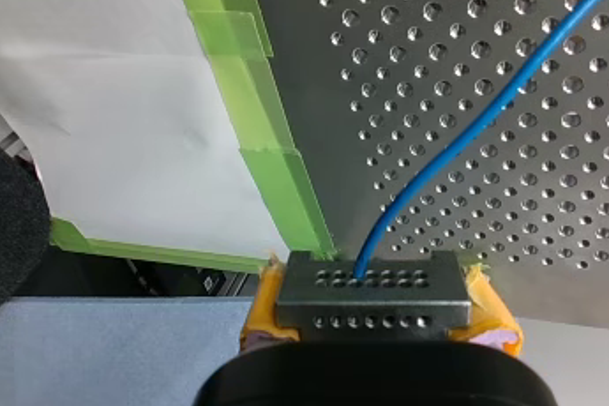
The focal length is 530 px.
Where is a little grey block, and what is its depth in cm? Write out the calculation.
Location: (375, 311)
Opposite edges: (279, 295), (466, 295)
Size in pixels = 466 - 279 = 187 px
Actual size ≈ 3.9 cm
Distance = focal length * actual size / size in pixels = 530 * 3.9 / 187 = 11.1 cm
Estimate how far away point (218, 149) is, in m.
0.357
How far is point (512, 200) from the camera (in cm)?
31.0
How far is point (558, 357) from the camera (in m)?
0.490
